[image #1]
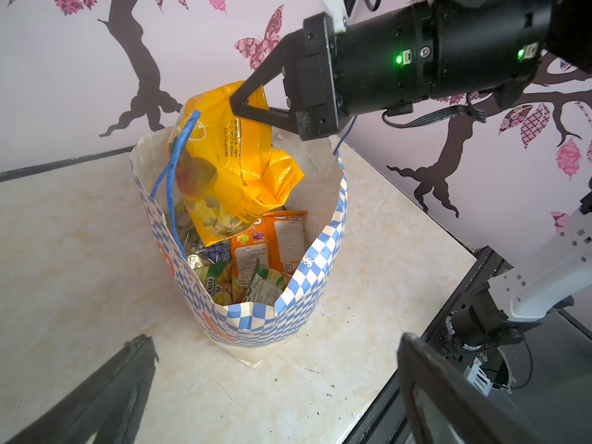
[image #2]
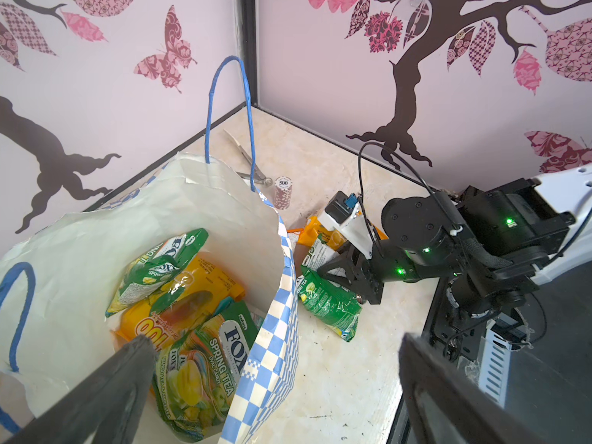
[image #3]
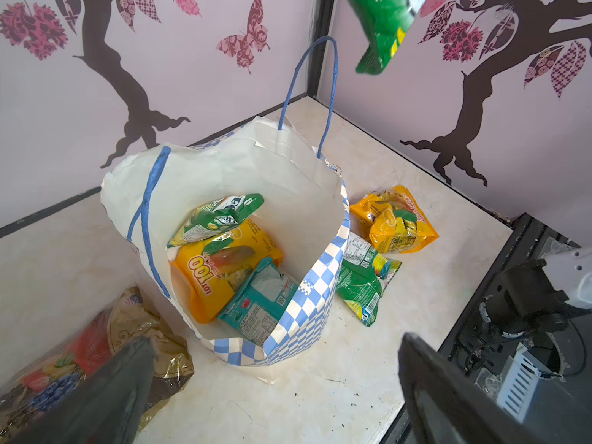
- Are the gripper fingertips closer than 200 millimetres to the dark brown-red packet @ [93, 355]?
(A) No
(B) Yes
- A
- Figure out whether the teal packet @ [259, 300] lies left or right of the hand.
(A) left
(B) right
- A
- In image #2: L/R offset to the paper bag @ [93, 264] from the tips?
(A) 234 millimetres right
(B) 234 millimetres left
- B
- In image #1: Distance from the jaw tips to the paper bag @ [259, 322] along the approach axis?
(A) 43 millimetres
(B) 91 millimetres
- B
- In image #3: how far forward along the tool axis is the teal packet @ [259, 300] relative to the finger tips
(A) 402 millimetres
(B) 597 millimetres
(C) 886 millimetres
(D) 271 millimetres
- D
